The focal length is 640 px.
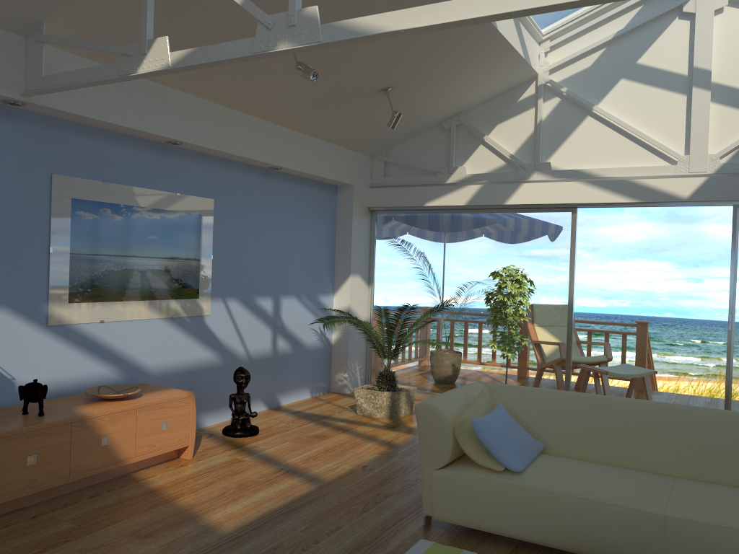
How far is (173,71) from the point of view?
300 centimetres

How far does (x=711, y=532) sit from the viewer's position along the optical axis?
8.66 feet

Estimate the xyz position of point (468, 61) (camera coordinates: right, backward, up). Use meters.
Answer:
(0.84, -5.44, 1.83)

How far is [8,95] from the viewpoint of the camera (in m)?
3.48

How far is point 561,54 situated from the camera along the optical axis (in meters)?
6.06

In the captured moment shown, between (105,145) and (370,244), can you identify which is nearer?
(105,145)

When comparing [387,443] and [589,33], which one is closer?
[387,443]

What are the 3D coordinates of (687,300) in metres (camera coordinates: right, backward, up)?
(5.68, -11.43, -0.42)

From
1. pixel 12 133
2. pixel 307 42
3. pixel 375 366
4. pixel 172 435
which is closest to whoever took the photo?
pixel 307 42

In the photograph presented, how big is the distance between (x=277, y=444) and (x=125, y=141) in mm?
2427

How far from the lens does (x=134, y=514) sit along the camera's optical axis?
3359 mm

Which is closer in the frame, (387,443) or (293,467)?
(293,467)

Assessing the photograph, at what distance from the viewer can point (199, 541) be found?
3.07 meters

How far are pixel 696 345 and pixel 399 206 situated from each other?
7.38m

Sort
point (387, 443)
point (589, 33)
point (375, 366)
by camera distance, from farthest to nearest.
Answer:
point (375, 366) → point (589, 33) → point (387, 443)

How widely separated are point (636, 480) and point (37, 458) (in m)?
3.04

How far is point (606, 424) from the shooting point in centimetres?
349

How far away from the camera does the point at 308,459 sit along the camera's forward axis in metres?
4.41

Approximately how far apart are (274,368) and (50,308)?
238 cm

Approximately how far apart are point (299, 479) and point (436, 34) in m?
3.34

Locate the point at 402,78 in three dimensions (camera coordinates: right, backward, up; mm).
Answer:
(276, -5381, 1672)

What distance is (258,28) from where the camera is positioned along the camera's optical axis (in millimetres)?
2752

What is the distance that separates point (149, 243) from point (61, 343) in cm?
95
